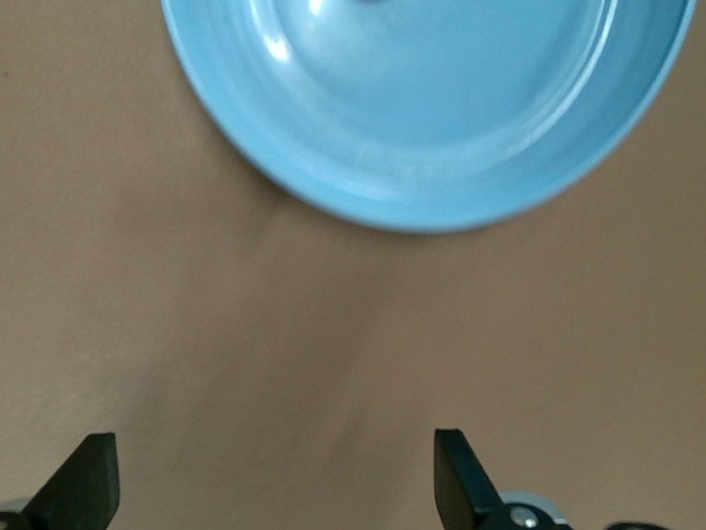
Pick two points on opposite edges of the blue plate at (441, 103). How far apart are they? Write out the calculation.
Real size ≈ 17.9 cm
Edge pixels: (186, 70), (666, 70)
Size in the image = 666 − 186 = 480 px
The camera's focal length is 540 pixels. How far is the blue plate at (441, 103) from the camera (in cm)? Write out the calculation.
Depth = focal length × real size ÷ size in the image = 540 × 17.9 ÷ 480 = 20.1 cm
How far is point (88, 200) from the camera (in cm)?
22.1
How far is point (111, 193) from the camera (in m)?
0.221
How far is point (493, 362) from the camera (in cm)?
25.0
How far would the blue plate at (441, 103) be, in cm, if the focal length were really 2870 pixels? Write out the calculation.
Depth = focal length × real size ÷ size in the image = 2870 × 17.9 ÷ 480 = 107.0 cm
